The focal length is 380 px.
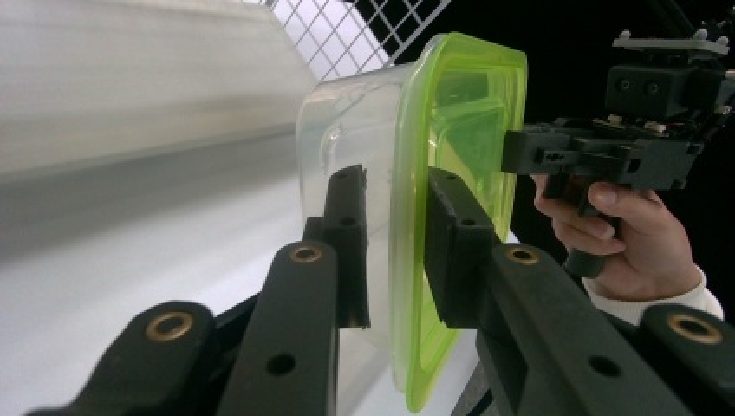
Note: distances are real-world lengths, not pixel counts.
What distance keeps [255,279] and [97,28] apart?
0.211 meters

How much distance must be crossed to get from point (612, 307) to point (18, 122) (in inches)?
16.24

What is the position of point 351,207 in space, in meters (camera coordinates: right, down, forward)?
(-0.004, 0.000, 0.091)

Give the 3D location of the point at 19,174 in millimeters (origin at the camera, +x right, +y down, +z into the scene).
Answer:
(-183, -18, 197)

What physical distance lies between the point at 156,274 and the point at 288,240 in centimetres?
10.1

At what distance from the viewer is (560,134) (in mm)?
224

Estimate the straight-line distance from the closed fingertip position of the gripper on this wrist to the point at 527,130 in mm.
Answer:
150

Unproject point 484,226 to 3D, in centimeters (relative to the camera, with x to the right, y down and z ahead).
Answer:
(2.5, 0.4, 8.2)

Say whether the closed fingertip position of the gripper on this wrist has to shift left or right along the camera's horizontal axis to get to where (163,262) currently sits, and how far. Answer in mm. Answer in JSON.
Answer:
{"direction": "left", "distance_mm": 131}

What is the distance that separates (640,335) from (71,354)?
0.232 meters

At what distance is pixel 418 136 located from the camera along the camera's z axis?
0.098 m

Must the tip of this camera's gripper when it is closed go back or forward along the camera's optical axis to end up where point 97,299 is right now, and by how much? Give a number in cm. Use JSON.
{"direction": "forward", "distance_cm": 9.4}

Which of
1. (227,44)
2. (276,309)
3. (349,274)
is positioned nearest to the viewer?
(276,309)

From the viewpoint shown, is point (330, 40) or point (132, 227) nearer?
point (132, 227)

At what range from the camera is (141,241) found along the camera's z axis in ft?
0.755

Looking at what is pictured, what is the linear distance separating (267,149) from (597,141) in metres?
0.253

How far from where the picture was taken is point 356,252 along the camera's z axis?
83 millimetres

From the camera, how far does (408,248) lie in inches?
4.06

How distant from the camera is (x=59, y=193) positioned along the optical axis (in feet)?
0.702

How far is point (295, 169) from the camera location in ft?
1.138

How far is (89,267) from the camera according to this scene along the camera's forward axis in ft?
0.676

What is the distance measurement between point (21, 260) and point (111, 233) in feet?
0.138

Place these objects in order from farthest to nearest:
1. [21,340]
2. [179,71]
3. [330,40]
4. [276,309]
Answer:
[330,40]
[179,71]
[21,340]
[276,309]

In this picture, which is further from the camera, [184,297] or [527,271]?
[184,297]

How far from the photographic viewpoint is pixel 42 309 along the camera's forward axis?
185mm

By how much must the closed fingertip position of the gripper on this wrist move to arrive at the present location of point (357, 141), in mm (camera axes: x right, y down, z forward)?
(-8, -21, 37)
